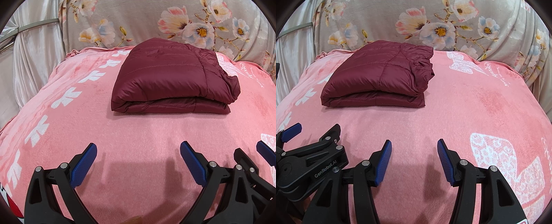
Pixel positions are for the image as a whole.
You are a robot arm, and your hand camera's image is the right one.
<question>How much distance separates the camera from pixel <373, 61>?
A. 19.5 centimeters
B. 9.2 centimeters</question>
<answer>A.</answer>
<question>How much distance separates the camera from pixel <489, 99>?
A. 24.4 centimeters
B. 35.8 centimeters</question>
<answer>A.</answer>
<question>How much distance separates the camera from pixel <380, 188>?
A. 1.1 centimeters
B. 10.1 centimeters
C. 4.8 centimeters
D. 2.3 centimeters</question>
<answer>B.</answer>
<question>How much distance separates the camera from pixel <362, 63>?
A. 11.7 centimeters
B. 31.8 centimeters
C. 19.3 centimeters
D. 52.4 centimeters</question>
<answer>C.</answer>
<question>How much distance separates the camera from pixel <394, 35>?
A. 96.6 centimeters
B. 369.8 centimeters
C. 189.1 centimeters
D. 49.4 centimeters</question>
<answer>D.</answer>
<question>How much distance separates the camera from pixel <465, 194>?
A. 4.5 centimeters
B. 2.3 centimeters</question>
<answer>A.</answer>
